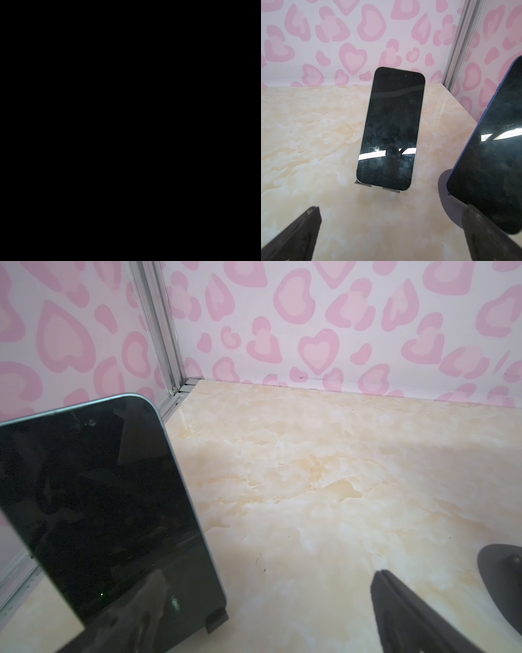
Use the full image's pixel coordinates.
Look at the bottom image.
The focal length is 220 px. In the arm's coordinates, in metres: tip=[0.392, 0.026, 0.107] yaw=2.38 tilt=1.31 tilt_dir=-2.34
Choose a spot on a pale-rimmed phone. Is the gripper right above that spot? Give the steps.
Pale-rimmed phone: pixel (98, 505)
Where the gripper would land: (264, 640)
Offset right in the image ≈ -0.081 m
Offset up in the image ≈ 0.030 m
Image right, in the arm's axes = (cos(yaw), sin(yaw)) = (cos(2.38), sin(2.38)) = (-0.724, 0.690)
Image up, in the arm's axes = (-sin(yaw), cos(yaw)) = (-0.690, -0.724)
Move = offset right · image right + offset up · image up = -0.081 · (-0.724, 0.690) + 0.030 · (-0.690, -0.724) = (0.038, -0.078) m
New position = tip + move = (0.392, 0.026) + (0.038, -0.078) = (0.430, -0.052) m
Length of the move = √(0.038² + (-0.078)²) = 0.087 m
Lined up (within 0.02 m)? 0.087 ≥ 0.02, so no
